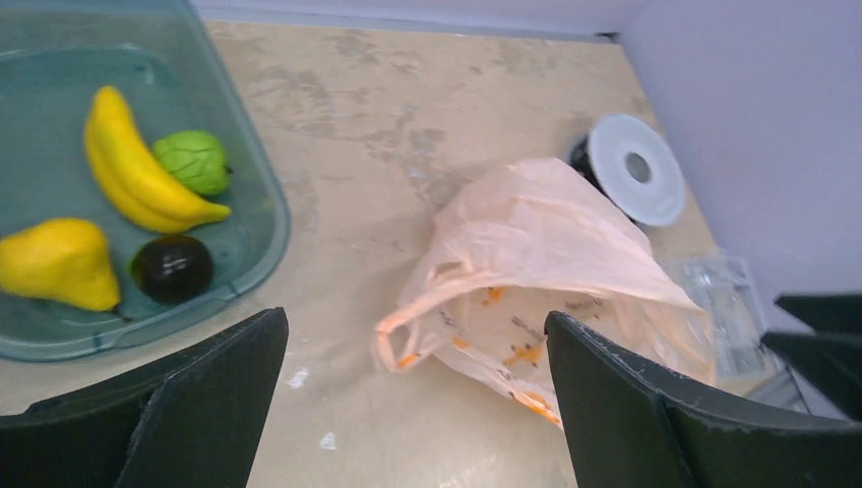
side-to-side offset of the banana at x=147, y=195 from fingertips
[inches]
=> 9.9 in to the left
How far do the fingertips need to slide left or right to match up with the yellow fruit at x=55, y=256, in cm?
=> 29.3 cm to the left
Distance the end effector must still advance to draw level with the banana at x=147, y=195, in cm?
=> 21.4 cm
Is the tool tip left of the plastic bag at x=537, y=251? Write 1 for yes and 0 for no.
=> 1
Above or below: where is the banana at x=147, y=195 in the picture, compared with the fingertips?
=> above
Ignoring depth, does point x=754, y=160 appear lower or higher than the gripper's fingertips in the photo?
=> higher
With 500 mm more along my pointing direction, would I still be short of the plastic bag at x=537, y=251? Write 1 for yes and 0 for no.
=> 0
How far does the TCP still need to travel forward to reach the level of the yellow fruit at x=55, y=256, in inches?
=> 5.6 in
